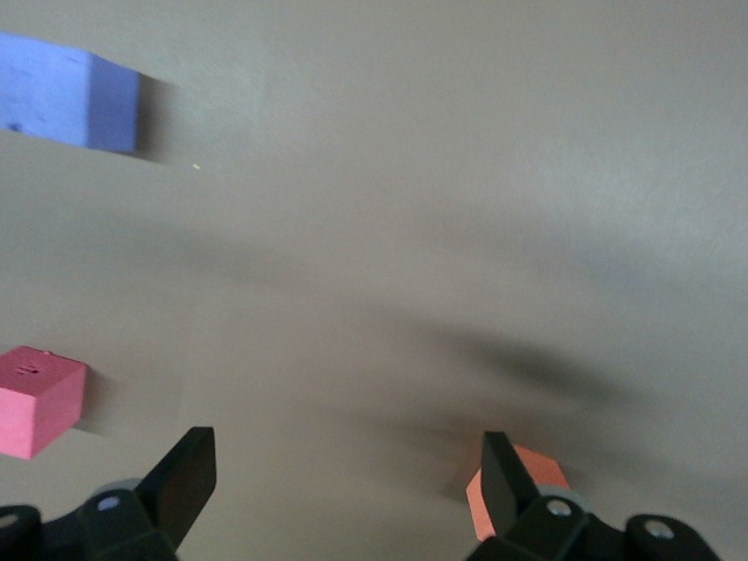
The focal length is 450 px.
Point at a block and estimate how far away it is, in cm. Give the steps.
Pixel: (42, 382)
Opposite edges: (43, 352), (43, 448)
Size in the image = 448 - 352 = 96 px
Physical size: about 8.0 cm
Distance from the camera = focal length * physical size / size in the image = 450 * 8.0 / 96 = 37.5 cm
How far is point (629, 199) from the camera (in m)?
0.346
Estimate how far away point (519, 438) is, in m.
0.403
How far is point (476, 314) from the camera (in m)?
0.374
